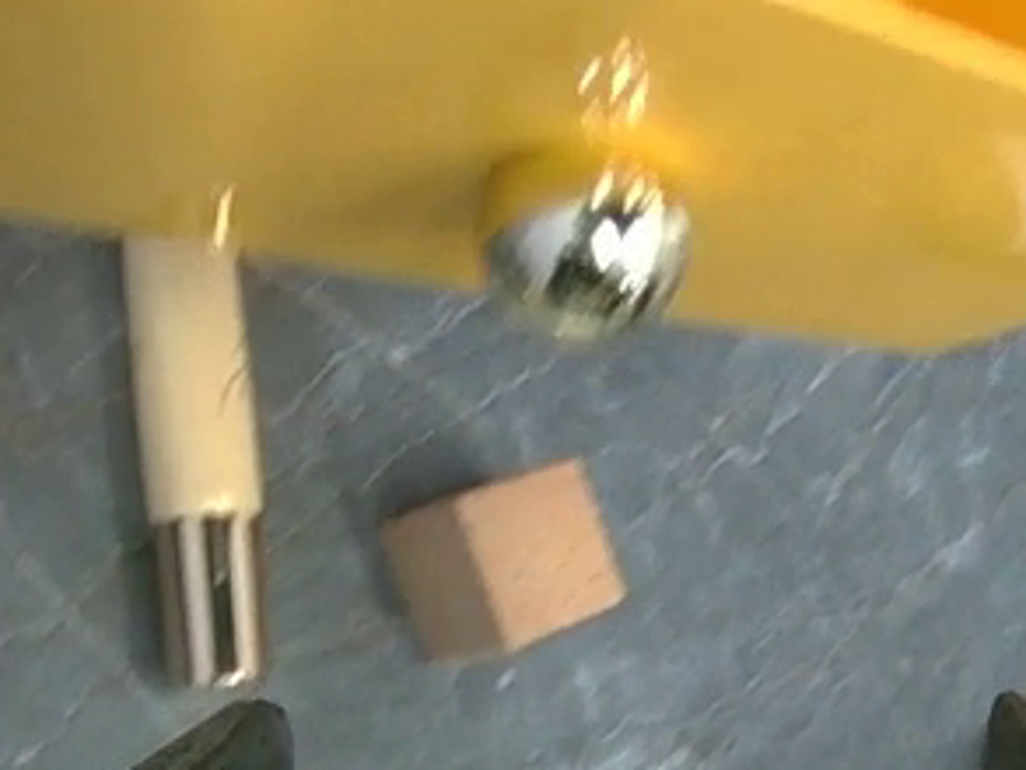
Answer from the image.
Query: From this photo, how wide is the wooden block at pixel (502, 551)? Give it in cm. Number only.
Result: 4.0
